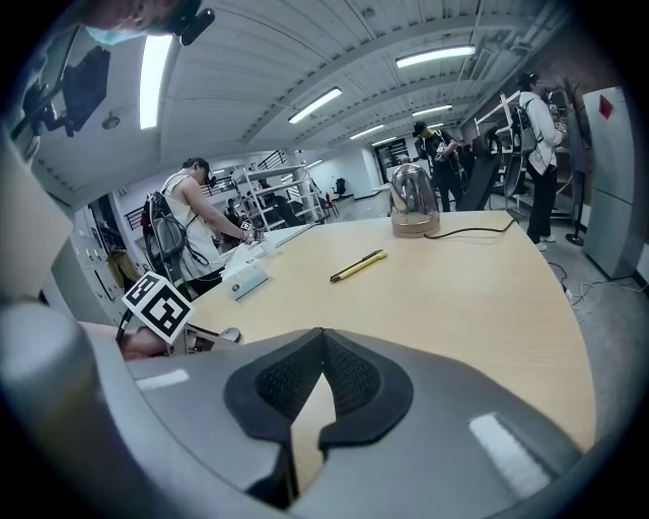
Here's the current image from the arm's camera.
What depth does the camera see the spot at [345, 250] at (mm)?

Roughly 502 millimetres from the viewpoint.

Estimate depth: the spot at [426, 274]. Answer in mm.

Its depth is about 274 millimetres.

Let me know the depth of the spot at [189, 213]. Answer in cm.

Its depth is about 74.9 centimetres.

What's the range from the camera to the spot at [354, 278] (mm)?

The depth is 349 millimetres.

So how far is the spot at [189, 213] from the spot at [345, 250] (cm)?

approx 97.2 centimetres

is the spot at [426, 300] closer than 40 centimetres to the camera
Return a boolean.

true

